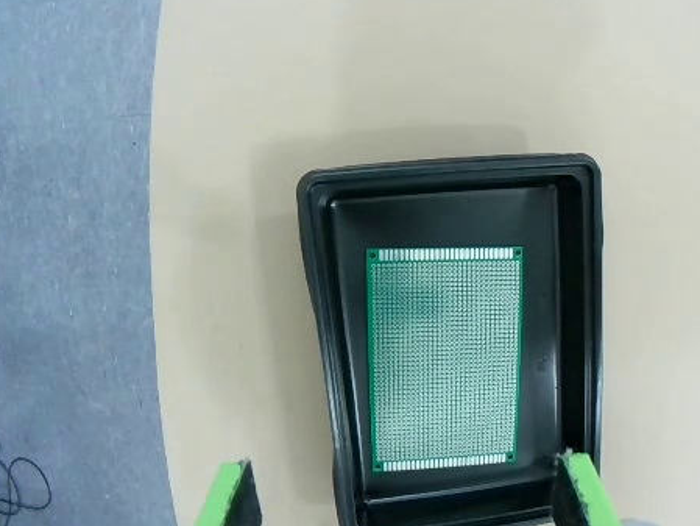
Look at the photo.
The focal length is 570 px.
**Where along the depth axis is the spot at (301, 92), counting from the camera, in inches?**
~10 in

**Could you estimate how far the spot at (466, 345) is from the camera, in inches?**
~11 in

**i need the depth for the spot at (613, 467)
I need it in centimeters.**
~29 cm

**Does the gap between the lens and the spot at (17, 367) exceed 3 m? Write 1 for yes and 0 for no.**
0

